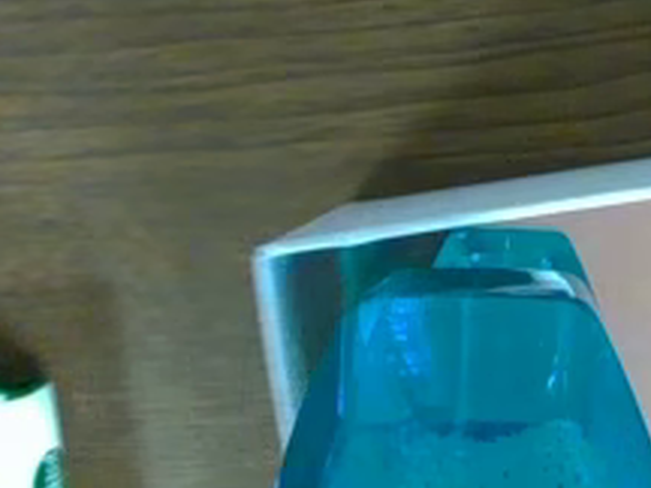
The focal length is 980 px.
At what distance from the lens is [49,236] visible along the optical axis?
0.25m

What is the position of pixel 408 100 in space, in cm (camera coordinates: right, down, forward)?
(2.0, -3.4, 23.4)

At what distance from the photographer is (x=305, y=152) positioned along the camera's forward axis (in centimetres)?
24.0

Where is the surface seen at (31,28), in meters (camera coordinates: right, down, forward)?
(-0.068, -0.051, 0.249)

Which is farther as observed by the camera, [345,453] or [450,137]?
[450,137]

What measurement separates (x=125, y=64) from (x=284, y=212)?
0.169 feet

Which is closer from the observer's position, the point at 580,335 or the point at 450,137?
the point at 580,335

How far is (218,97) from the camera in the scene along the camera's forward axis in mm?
243

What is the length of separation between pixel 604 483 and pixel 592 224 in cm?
16.4

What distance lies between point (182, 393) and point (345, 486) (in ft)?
0.58

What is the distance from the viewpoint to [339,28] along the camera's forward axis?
9.28 inches

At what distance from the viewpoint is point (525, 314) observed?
84mm

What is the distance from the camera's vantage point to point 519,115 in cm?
23.0

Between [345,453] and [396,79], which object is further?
[396,79]

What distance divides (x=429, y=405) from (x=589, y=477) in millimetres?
14

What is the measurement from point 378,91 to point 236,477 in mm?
103

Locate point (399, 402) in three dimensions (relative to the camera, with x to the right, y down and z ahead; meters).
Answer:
(0.006, 0.013, 0.082)

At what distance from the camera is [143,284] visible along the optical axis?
0.822ft

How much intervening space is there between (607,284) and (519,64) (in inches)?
2.25

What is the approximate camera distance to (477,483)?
0.07 metres

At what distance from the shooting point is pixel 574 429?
0.256ft
